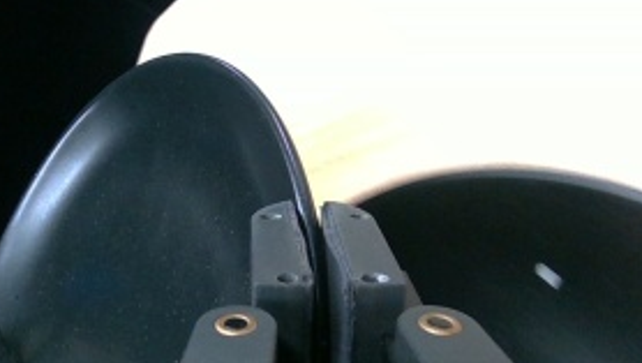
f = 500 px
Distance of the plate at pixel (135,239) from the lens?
I'd estimate 18 centimeters.
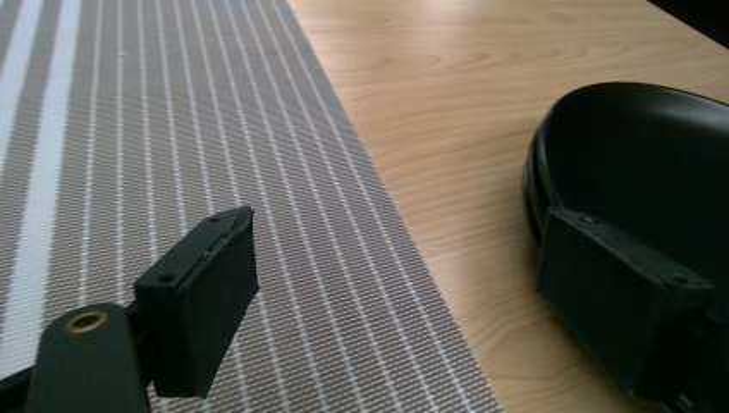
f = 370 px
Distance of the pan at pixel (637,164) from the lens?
I'd estimate 22 centimeters.
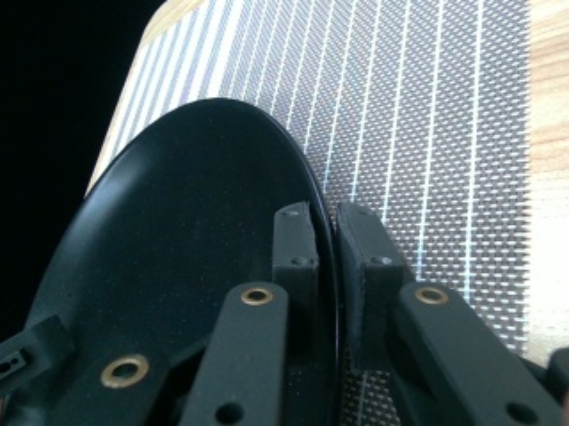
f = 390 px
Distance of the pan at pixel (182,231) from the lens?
I'd estimate 19 centimeters.
